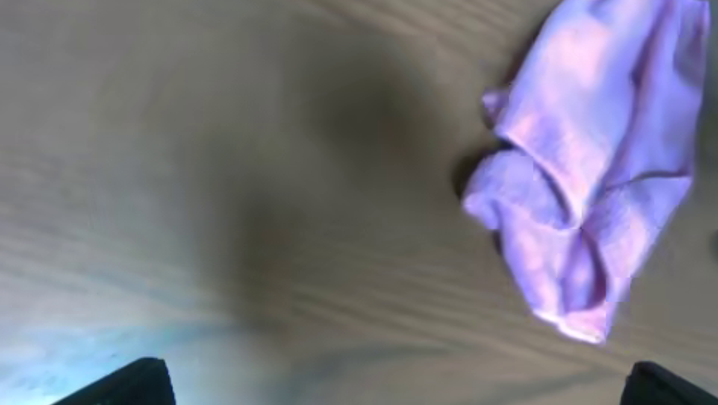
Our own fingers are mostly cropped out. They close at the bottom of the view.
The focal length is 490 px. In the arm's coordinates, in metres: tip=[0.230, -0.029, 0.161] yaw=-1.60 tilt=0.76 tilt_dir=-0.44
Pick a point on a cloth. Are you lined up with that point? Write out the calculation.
Cloth: pixel (577, 194)
Going straight down, the gripper lands at: (270, 347)
Gap right in the image ≈ 0.162 m
Gap up in the image ≈ 0.086 m
Image right, in the arm's axes = (cos(yaw), sin(yaw)) = (cos(-1.60), sin(-1.60)) = (-0.029, -1.000)
Image up, in the arm's axes = (-sin(yaw), cos(yaw)) = (1.000, -0.029)
Move = gap right × image right + gap up × image up = 0.162 × (-0.029, -1.000) + 0.086 × (1.000, -0.029) = (0.081, -0.164) m
New position = tip + move = (0.230, -0.029) + (0.081, -0.164) = (0.311, -0.193) m
Length of the move = √(0.081² + (-0.164)²) = 0.183 m
Lined up (within 0.02 m)? 0.183 ≥ 0.02, so no
